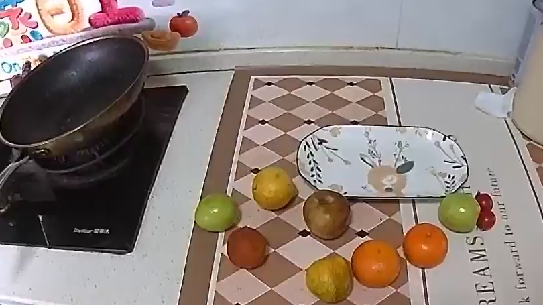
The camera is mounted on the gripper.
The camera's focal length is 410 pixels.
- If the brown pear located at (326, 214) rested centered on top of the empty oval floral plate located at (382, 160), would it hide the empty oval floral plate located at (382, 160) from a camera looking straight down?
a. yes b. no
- b
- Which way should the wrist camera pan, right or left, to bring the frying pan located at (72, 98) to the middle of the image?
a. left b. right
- a
